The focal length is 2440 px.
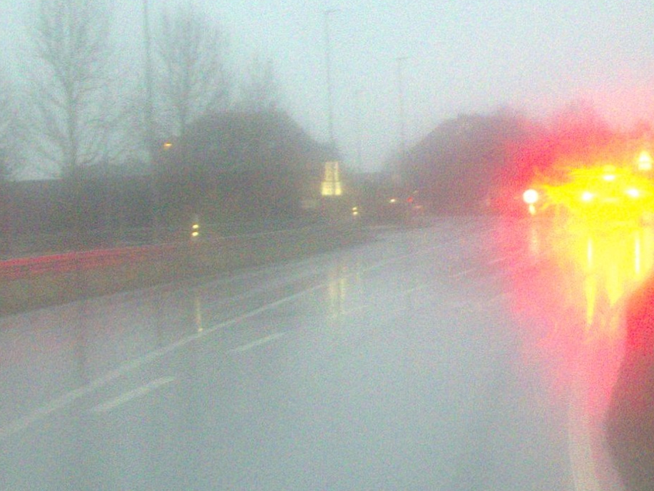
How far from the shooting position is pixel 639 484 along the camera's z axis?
41.2ft

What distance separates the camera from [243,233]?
52.8 m

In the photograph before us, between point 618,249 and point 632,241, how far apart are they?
50cm

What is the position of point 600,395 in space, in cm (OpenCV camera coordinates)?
(198, 108, 1765)

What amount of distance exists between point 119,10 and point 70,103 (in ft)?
7.95

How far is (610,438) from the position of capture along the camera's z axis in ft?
48.2

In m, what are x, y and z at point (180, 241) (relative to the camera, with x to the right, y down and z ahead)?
(-3.16, -0.09, 52.88)

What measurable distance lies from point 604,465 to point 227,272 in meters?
39.8

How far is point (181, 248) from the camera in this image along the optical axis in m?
52.8

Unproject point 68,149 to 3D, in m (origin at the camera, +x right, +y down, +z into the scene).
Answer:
(-5.95, -2.20, 56.41)

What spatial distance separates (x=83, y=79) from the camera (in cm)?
5656

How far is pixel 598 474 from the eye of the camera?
43.2 ft

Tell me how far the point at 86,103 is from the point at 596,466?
43652 millimetres

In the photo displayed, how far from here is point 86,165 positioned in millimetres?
56425

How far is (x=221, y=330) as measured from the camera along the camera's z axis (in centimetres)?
5291

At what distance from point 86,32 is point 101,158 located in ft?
9.55

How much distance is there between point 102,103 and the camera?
56.3 meters
